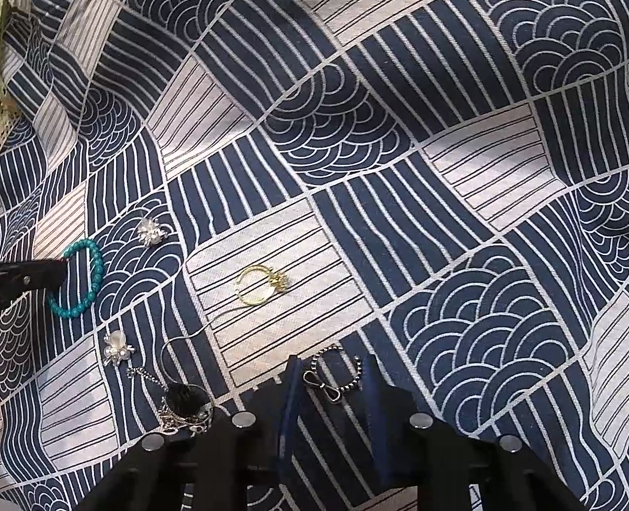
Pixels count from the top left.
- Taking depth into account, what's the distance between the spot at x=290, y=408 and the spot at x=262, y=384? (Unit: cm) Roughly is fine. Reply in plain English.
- Somewhere around 4 centimetres.
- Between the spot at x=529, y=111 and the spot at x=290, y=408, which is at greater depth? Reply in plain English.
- The spot at x=529, y=111 is further.
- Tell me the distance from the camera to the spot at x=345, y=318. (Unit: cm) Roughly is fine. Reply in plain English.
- That's 13 centimetres.
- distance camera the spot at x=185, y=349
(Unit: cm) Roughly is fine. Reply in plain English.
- Its depth is about 13 centimetres.
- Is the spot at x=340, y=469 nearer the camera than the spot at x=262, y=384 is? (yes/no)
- Yes
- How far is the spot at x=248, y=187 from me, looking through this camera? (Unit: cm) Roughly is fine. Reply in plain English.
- Approximately 17 centimetres.
